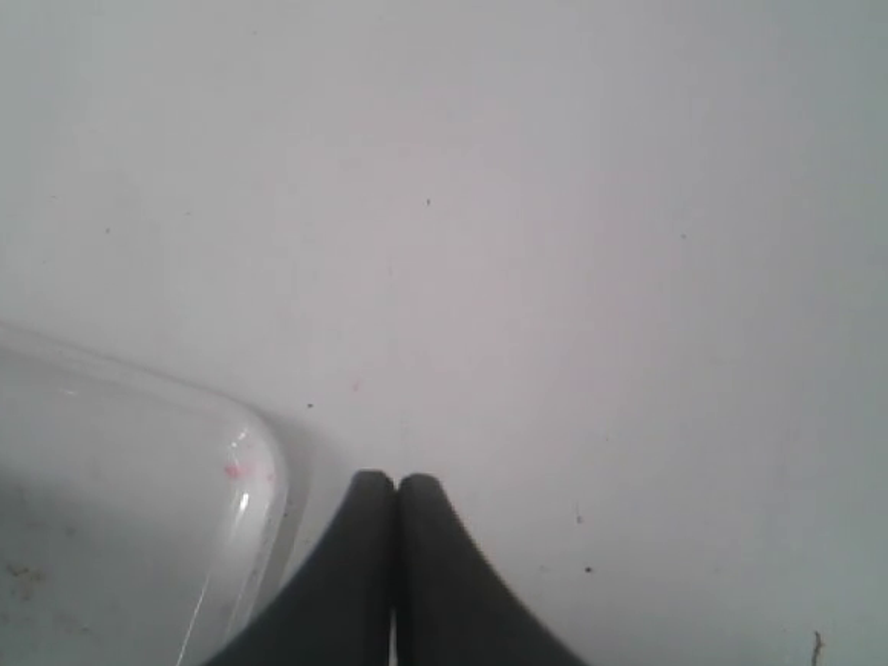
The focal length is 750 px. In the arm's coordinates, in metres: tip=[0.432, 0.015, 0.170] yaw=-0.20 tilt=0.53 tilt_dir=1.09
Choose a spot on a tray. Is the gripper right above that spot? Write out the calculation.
Tray: pixel (239, 458)
Going straight down, the gripper lands at: (313, 484)
Error right in the image ≈ -0.026 m
Error up in the image ≈ 0.009 m
Image right, in the arm's axes = (cos(yaw), sin(yaw)) = (cos(-0.20), sin(-0.20)) = (0.980, -0.199)
Image up, in the arm's axes = (-sin(yaw), cos(yaw)) = (0.199, 0.980)
Move = error right × image right + error up × image up = -0.026 × (0.980, -0.199) + 0.009 × (0.199, 0.980) = (-0.024, 0.014) m
Goal = tip + move = (0.432, 0.015) + (-0.024, 0.014) = (0.408, 0.029) m
Distance to move = √((-0.024)² + 0.014²) = 0.028 m
Lined up (within 0.02 m)? 0.028 ≥ 0.02, so no
